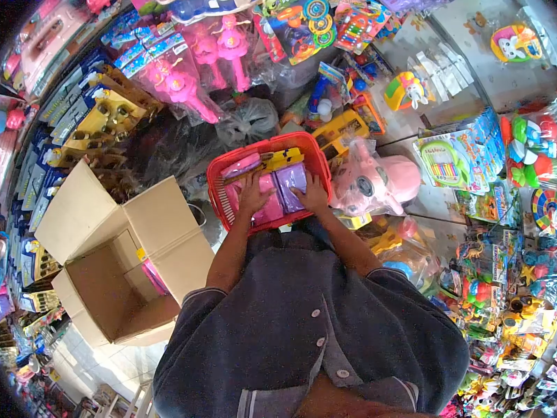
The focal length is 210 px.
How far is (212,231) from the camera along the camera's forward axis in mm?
1526

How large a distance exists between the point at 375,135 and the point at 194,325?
1.33 meters

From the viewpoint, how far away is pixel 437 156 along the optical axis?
575 mm

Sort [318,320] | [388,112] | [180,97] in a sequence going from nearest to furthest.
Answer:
[318,320] < [180,97] < [388,112]

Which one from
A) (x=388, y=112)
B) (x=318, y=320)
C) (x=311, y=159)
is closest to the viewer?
(x=318, y=320)

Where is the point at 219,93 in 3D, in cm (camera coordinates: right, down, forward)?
(-36.3, -69.5, 112.6)

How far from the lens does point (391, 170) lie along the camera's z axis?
0.93m

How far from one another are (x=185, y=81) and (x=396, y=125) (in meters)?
1.11

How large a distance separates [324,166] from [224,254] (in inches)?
18.08

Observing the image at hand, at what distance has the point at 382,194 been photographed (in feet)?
2.47

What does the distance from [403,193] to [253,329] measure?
972 millimetres

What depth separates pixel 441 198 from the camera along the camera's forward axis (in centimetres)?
104.5

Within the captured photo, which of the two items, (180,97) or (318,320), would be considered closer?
(318,320)

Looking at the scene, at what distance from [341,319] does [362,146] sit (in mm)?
714

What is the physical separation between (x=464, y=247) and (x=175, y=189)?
3.886ft

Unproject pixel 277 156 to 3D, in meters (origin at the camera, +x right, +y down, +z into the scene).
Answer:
(-0.004, -0.215, 0.866)

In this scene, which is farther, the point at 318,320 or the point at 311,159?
the point at 311,159

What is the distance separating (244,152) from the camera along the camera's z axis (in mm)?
718

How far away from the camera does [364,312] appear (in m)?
0.24

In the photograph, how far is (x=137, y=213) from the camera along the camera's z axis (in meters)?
0.46

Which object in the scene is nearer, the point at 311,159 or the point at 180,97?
the point at 180,97

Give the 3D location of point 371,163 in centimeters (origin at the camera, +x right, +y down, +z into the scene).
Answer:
(35.4, -17.8, 76.0)

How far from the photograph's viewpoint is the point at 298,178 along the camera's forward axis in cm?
73.7
